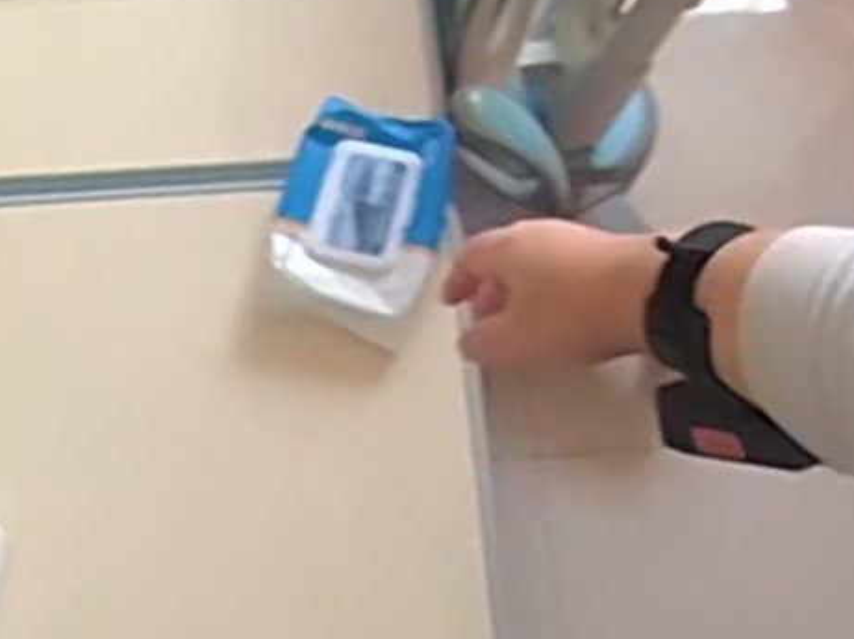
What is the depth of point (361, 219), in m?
0.93
